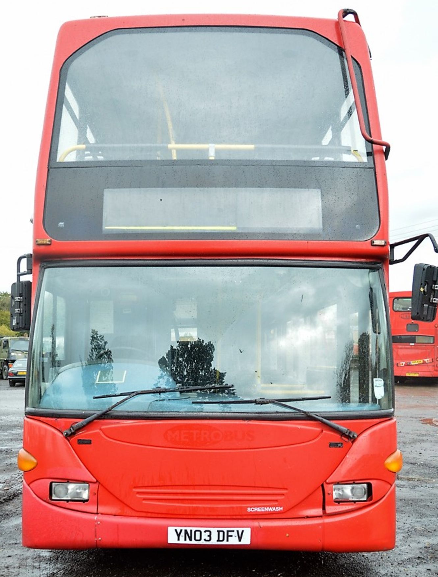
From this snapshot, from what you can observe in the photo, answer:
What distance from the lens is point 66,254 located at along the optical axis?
520 cm

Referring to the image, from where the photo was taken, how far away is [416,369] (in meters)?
31.0

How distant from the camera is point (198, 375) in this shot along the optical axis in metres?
4.96

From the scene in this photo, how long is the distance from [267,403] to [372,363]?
828mm

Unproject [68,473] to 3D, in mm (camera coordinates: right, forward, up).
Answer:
(-1032, 4837, -1265)

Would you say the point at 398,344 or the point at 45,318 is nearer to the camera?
the point at 45,318

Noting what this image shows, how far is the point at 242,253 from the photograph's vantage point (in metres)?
5.15

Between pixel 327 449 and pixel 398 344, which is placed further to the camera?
pixel 398 344

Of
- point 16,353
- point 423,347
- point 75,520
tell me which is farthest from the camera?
point 16,353

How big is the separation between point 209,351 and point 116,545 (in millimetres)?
1445

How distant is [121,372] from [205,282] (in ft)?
2.92

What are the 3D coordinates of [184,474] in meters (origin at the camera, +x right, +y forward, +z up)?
(-0.24, 4.81, -1.26)

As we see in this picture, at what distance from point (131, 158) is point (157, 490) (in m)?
2.48

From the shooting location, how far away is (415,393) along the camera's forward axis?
2687cm

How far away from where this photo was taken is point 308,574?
5356 mm

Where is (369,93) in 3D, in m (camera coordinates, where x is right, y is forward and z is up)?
(1.21, 5.69, 1.57)

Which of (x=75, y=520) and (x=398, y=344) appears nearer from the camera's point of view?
(x=75, y=520)

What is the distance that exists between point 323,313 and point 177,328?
1059 millimetres

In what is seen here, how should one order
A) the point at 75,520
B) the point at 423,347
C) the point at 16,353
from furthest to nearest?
the point at 16,353, the point at 423,347, the point at 75,520

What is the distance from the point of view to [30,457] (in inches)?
194

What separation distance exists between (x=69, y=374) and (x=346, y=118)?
2.97m

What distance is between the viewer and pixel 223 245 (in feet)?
16.9

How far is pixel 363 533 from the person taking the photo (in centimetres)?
480
